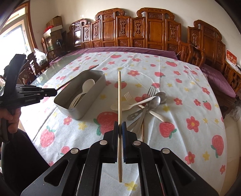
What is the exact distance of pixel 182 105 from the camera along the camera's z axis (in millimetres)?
270

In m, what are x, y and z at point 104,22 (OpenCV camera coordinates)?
(-0.257, -1.260, 1.059)

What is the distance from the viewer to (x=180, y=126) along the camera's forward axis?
220mm

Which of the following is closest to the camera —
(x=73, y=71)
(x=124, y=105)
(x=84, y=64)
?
(x=124, y=105)

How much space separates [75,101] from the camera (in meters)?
0.297

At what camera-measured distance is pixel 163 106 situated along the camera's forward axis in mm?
276

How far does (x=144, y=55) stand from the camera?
0.589m

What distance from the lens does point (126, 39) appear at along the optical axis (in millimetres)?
1118

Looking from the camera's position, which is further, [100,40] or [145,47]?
[100,40]

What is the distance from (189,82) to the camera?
0.352 m

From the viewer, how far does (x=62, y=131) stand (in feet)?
0.793

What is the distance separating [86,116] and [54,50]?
6.205ft

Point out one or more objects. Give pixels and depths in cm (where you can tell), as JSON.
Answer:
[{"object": "light wooden chopstick", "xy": [119, 98]}, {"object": "strawberry-print tablecloth", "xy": [173, 78], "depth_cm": 37.7}, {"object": "tray", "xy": [72, 112], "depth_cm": 24.1}]

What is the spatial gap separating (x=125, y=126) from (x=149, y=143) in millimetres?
138

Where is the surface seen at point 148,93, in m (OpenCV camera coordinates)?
(0.102, -0.030, 0.323)

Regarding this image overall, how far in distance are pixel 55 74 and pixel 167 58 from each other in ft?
2.740

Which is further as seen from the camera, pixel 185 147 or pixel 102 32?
pixel 102 32

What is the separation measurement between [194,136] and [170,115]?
10.5 centimetres
